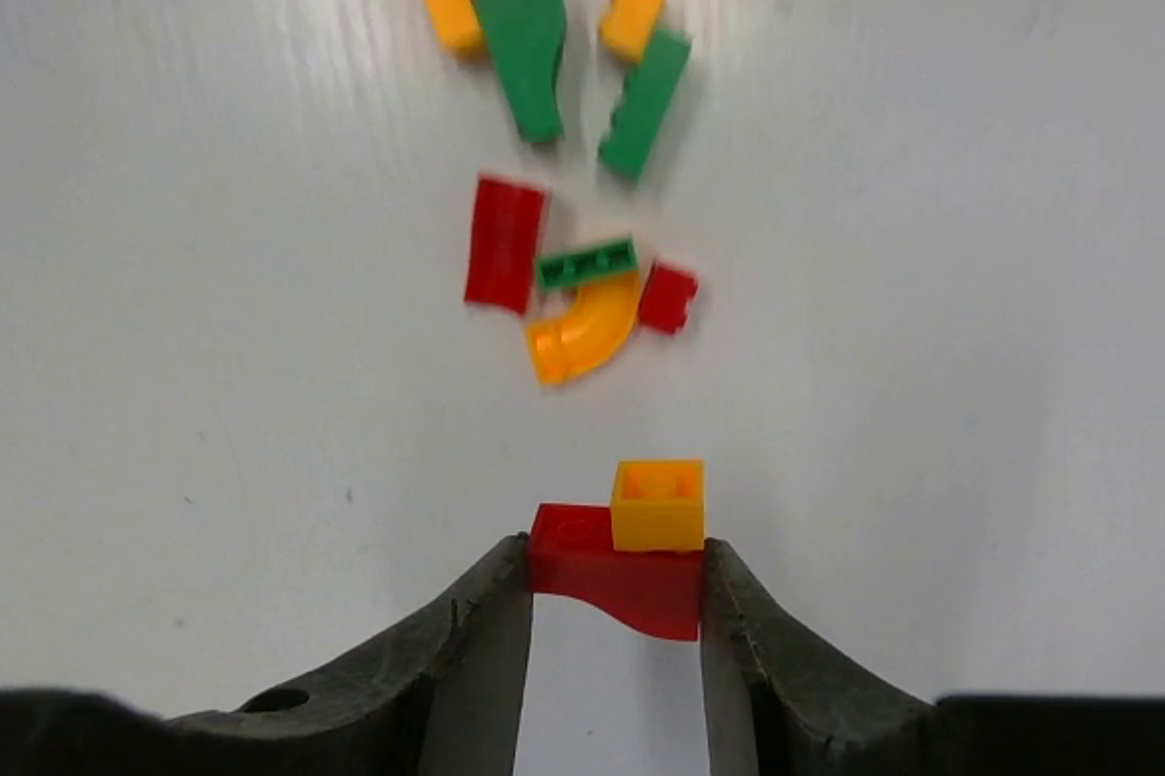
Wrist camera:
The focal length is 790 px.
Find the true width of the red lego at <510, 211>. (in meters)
0.015 meters.
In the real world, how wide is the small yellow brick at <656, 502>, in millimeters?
15 millimeters.
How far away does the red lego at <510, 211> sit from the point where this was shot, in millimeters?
184 millimeters.
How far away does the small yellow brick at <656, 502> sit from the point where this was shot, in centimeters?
13.2 centimeters.
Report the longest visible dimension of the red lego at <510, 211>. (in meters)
0.030 meters.
